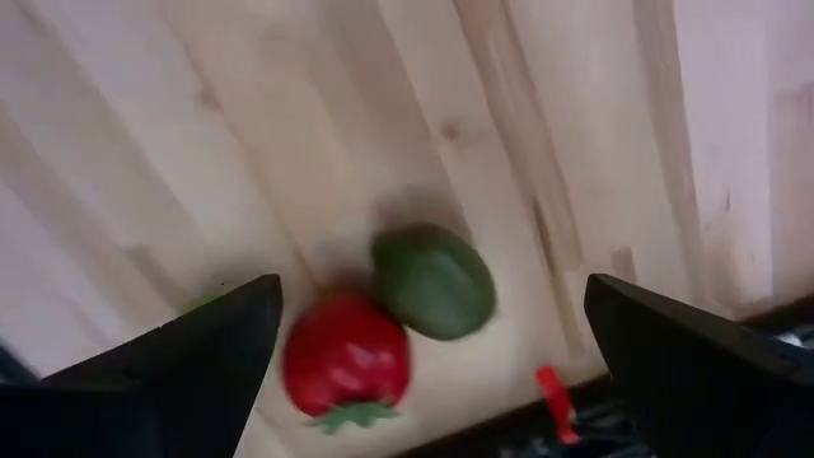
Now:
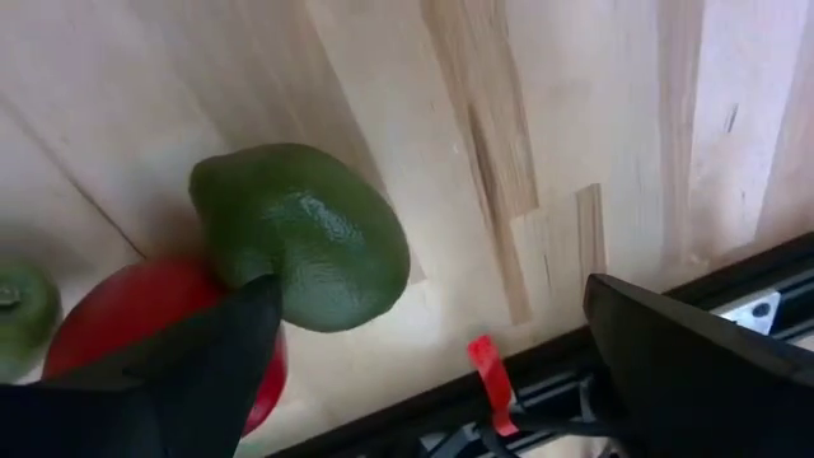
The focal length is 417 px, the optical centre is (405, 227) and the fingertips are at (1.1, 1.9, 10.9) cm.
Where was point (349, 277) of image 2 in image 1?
[461, 304]
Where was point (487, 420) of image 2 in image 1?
[552, 435]
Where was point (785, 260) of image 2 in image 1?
[802, 310]
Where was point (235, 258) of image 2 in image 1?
[397, 293]
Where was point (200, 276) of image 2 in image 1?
[370, 305]
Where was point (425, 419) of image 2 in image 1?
[503, 435]
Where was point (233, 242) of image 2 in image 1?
[397, 283]
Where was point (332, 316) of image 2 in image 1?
[448, 329]
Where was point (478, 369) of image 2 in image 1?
[544, 394]
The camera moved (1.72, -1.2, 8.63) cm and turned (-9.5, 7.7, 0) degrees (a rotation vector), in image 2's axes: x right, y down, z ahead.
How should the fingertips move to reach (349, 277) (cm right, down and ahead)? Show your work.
Same point in image 1: (461, 304)
Lens distortion: small
Without the rotation = (461, 304) rotated by (9.5, -7.7, 0) degrees = (404, 234)
Parallax in x = 404 - 349 = 55 px
Pixels from centre = 404 - 405 = -1 px
Depth = (focal length * move right - pixels from centre * move ahead) / parallax = (417 * 1.72 - (-1) * 8.63) / 55 = (717.24 - (-8.63)) / 55 = 725.87 / 55 = 13.2 cm
Right of the camera = (x - centre x) * depth / focal length = (349 - 405) * 13.2 / 417 = -1.8 cm
Down from the camera = (y - centre y) * depth / focal length = (277 - 227) * 13.2 / 417 = 1.6 cm
Offset = (right, down, depth) - fingertips = (-1.8, 1.6, 13.2) - (1.1, 1.9, 10.9) = (-2.9, -0.3, 2.3) cm
Between the fingers? no
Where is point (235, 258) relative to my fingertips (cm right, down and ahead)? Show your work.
Same point in image 1: (397, 293)
Lens distortion: small
Without the rotation = (397, 293) rotated by (9.5, -7.7, 0) degrees = (341, 224)
Parallax in x = 341 - 235 = 106 px
Pixels from centre = 341 - 405 = -64 px
Depth = (focal length * move right - pixels from centre * move ahead) / parallax = (417 * 1.72 - (-64) * 8.63) / 106 = (717.24 - (-552.32)) / 106 = 1269.56 / 106 = 12.0 cm
Right of the camera = (x - centre x) * depth / focal length = (235 - 405) * 12.0 / 417 = -4.9 cm
Down from the camera = (y - centre y) * depth / focal length = (258 - 227) * 12.0 / 417 = 0.9 cm
Offset = (right, down, depth) - fingertips = (-4.9, 0.9, 12.0) - (1.1, 1.9, 10.9) = (-6.0, -1.0, 1.1) cm
Between the fingers? no
